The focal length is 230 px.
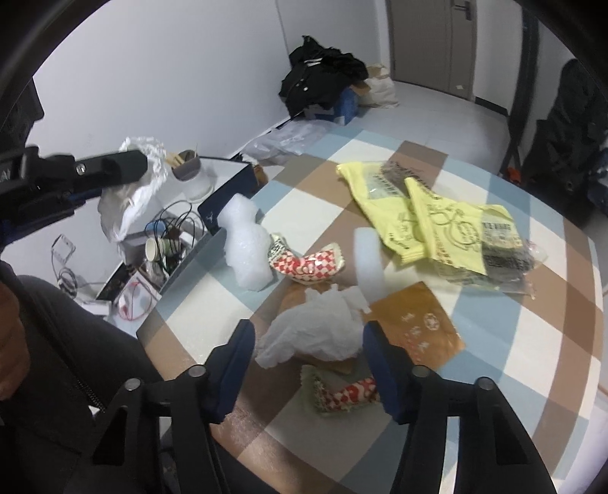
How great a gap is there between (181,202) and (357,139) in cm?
74.7

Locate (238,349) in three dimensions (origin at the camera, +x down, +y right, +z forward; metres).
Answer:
(0.036, -0.029, 0.090)

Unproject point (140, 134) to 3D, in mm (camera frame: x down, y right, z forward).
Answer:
(-468, -612, 586)

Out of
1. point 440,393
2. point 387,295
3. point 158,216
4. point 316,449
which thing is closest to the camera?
point 440,393

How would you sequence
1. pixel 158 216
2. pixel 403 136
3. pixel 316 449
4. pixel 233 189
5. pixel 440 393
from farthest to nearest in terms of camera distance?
pixel 403 136, pixel 158 216, pixel 233 189, pixel 316 449, pixel 440 393

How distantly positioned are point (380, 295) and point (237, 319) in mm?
108

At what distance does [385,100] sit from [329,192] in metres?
1.45

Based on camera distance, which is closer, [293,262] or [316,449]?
[316,449]

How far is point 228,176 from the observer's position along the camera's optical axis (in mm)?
795

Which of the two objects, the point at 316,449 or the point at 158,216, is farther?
the point at 158,216

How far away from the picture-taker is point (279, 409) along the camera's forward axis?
0.437 ft

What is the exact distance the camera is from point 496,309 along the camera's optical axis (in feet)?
0.46

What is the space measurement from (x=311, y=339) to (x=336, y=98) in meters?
1.13

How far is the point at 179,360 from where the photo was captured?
0.16m

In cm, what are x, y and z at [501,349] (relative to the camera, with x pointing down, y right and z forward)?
(6.4, 14.3, 12.3)

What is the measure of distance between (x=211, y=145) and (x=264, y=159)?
24.6 centimetres

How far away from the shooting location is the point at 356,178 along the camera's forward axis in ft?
0.69

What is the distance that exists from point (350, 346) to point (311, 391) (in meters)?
0.04

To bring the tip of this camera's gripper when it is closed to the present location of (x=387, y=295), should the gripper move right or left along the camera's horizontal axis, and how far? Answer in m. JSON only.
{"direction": "right", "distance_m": 0.055}

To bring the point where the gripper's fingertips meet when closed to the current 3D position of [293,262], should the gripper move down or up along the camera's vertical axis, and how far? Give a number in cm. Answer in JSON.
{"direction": "up", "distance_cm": 3.7}

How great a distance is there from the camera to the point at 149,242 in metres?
0.60

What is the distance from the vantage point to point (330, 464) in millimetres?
108

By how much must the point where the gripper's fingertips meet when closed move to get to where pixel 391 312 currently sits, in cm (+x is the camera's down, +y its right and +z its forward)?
(-0.5, 5.2, 1.4)

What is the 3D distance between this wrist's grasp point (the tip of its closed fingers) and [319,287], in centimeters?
4.9

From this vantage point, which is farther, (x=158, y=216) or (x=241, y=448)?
(x=158, y=216)

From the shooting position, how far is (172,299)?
0.621 ft

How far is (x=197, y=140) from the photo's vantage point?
79.5 centimetres
